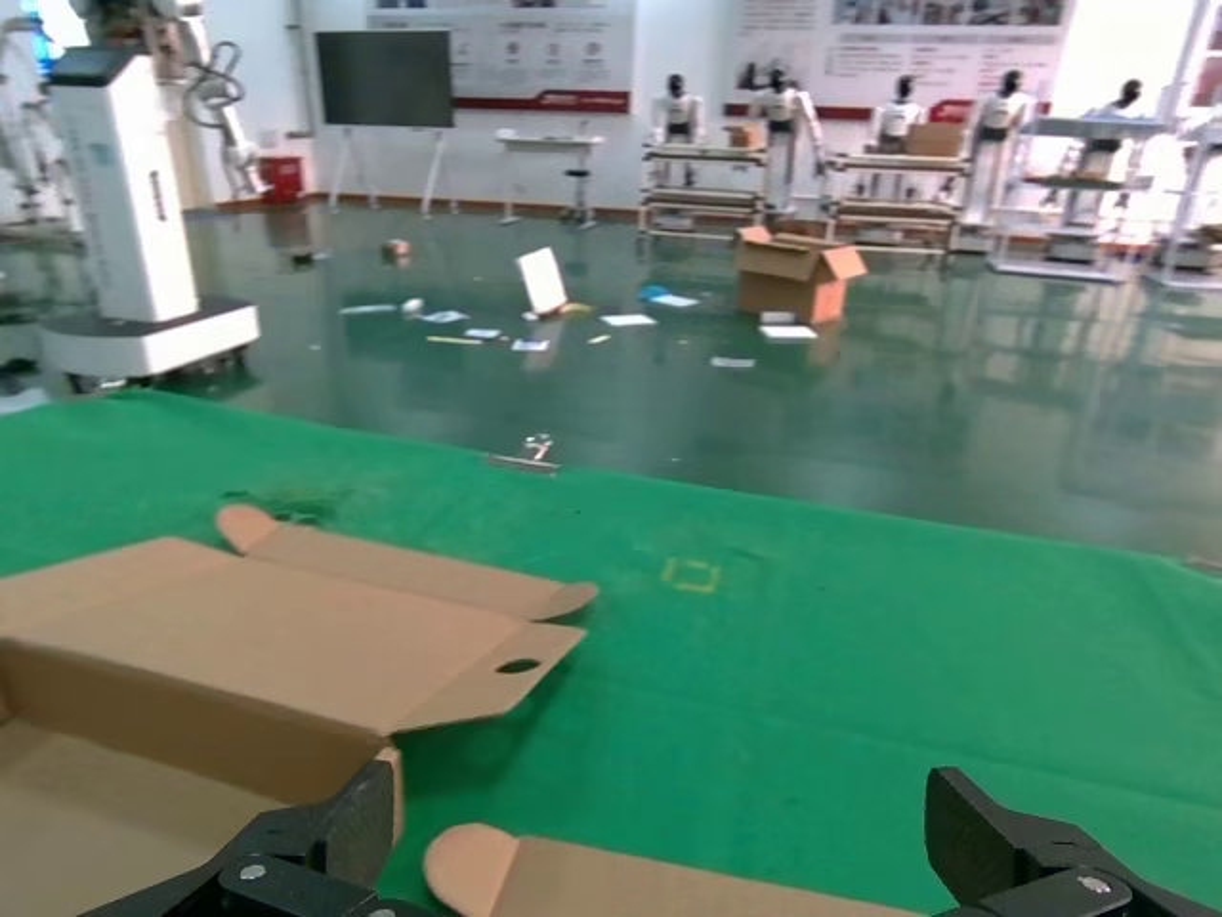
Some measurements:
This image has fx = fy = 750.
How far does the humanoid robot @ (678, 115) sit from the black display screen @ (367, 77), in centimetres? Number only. 267.6
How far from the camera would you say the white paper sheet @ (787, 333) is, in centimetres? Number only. 413.4
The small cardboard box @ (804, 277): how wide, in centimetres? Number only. 41.3
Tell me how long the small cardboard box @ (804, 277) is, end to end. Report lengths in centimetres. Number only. 67.6
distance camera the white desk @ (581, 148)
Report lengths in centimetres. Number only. 638.9
